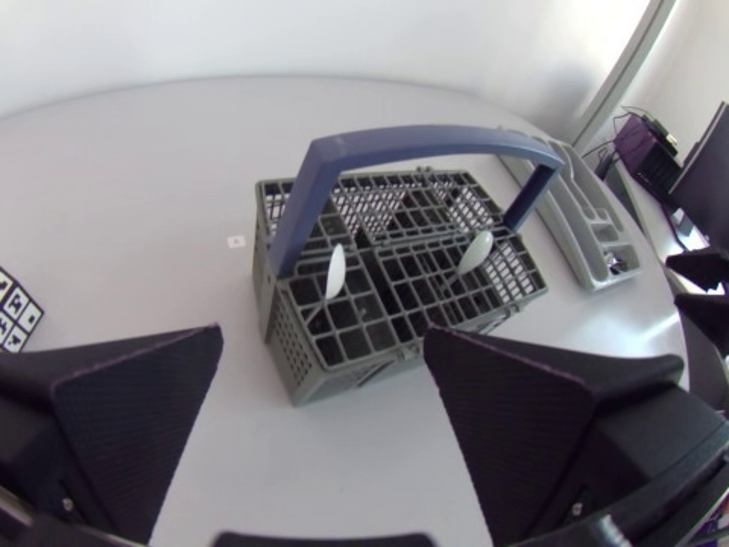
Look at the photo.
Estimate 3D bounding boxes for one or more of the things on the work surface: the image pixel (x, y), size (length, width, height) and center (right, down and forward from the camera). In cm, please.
1. gray dishwasher cutlery basket: [350, 274]; [23.7, 14.9, 21.7]; [4.3, -1.4, 26.2] cm

